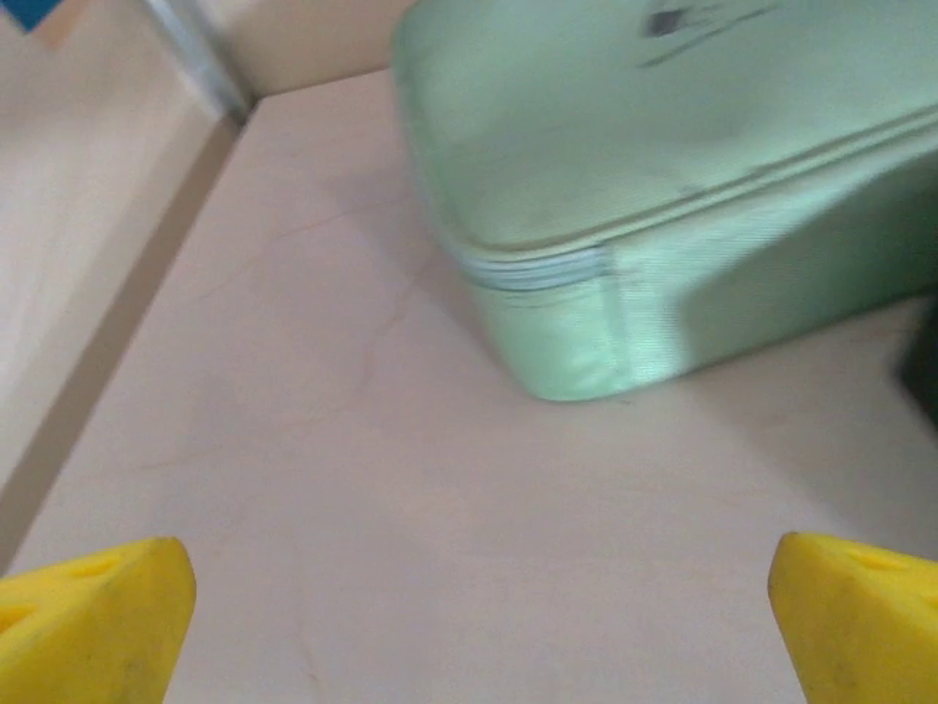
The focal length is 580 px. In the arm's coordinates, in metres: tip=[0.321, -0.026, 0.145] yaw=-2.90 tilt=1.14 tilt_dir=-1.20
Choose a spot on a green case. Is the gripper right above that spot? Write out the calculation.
Green case: at (660, 191)
Where the gripper would land: (588, 679)
Gap right in the image ≈ 0.051 m
Gap up in the image ≈ 0.123 m
Image right, in the arm's axes = (cos(yaw), sin(yaw)) = (cos(-2.90), sin(-2.90)) = (-0.971, -0.239)
Image up, in the arm's axes = (-sin(yaw), cos(yaw)) = (0.239, -0.971)
Move = gap right × image right + gap up × image up = 0.051 × (-0.971, -0.239) + 0.123 × (0.239, -0.971) = (-0.020, -0.132) m
Goal = tip + move = (0.321, -0.026) + (-0.020, -0.132) = (0.301, -0.158) m
Distance to move = √((-0.020)² + (-0.132)²) = 0.134 m
Lined up (within 0.02 m)? 0.134 ≥ 0.02, so no
